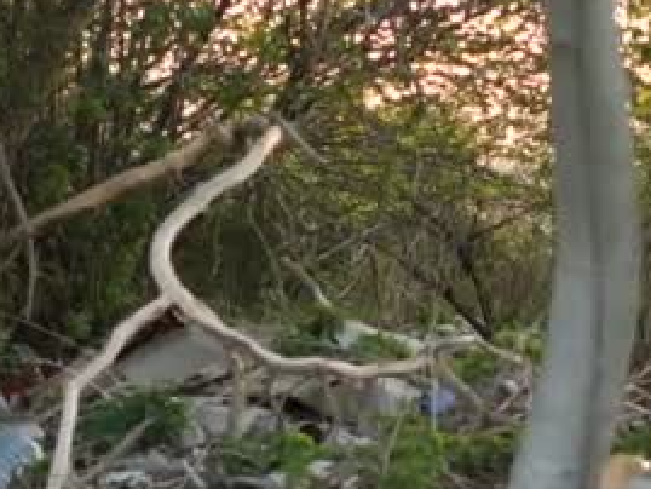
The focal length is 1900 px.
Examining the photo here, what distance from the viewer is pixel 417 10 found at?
32.1 ft

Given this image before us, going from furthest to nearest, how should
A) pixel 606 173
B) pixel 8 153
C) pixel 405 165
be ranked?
pixel 405 165 > pixel 8 153 > pixel 606 173

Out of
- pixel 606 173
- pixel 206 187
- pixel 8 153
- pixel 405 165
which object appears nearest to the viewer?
pixel 606 173

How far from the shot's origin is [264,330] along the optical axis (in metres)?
7.75

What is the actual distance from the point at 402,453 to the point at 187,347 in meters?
2.63

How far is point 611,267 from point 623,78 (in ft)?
1.37

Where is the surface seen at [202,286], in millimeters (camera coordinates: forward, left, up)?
(9916, 644, -221)

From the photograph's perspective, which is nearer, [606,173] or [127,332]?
[606,173]

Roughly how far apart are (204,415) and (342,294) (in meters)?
3.59

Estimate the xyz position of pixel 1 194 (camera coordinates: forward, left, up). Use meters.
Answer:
(8.92, 1.53, 0.23)

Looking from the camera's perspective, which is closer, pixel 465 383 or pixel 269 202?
pixel 465 383

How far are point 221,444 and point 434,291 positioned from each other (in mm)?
4998

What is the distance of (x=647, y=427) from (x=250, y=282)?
4004mm

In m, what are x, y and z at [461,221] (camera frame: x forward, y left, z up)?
(11.39, -0.81, 0.14)

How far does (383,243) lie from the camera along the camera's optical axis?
35.8 ft

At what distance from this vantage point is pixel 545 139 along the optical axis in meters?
10.9

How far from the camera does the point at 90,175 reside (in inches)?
383

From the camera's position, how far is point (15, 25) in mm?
9246

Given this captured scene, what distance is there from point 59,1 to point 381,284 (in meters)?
2.69

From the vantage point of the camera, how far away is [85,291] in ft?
32.3

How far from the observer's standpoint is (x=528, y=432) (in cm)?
431

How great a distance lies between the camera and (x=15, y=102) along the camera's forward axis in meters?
8.91

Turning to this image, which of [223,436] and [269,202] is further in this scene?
[269,202]
